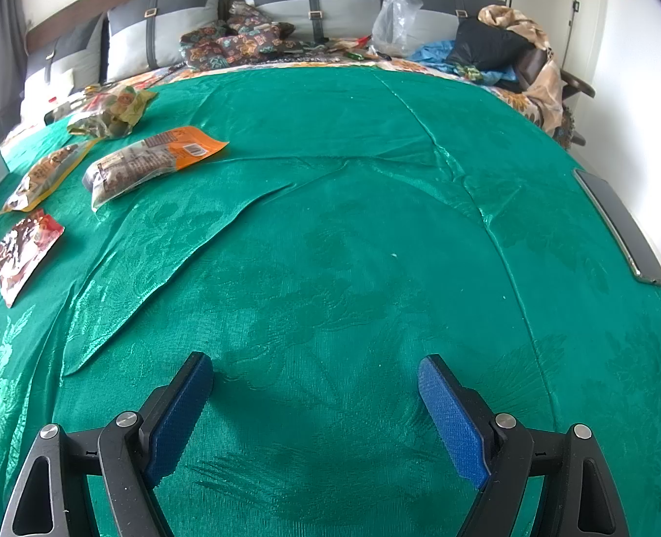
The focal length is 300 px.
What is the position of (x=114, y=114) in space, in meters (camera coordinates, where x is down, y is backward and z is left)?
(-0.187, -0.254, 0.251)

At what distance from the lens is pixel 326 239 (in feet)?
0.553

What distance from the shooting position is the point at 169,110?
321 mm

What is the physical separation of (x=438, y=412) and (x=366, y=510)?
46 millimetres

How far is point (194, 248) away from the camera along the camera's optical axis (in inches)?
6.34

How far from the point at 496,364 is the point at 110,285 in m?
0.211

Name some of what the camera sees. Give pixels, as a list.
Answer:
- crumpled clear plastic bag [395, 19]

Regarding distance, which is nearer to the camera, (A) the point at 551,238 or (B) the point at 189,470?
(B) the point at 189,470

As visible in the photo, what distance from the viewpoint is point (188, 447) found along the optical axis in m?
0.094

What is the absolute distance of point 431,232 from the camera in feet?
0.577

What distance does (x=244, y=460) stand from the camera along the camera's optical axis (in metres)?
0.094

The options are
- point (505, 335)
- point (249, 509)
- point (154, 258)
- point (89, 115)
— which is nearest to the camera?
point (249, 509)

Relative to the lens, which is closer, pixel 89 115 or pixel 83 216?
pixel 83 216

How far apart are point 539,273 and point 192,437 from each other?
0.691ft

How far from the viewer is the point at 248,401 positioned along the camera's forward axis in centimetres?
11.0

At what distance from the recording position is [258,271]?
152 mm

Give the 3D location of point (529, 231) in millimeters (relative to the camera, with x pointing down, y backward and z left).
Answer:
(-28, -186, -147)

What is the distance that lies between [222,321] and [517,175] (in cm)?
27.8
